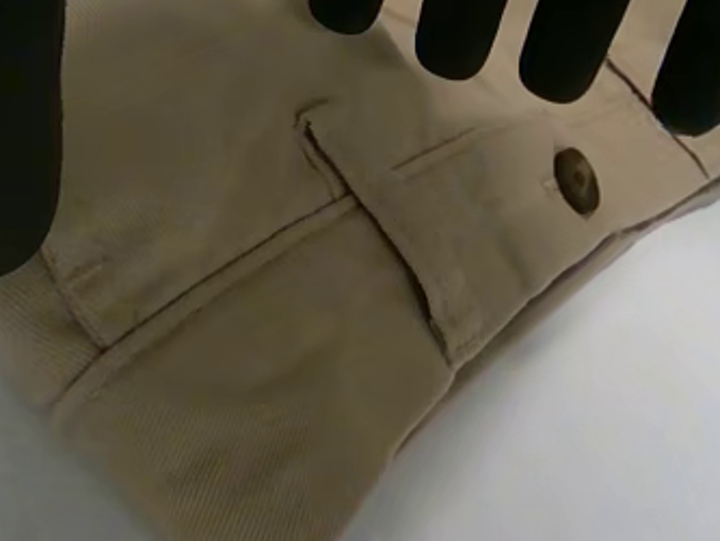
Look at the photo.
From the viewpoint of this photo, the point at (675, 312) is 27.9 centimeters away.
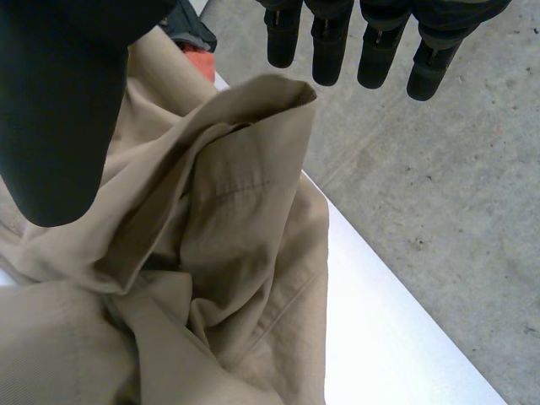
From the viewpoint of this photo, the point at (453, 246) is 57.6 centimeters away.
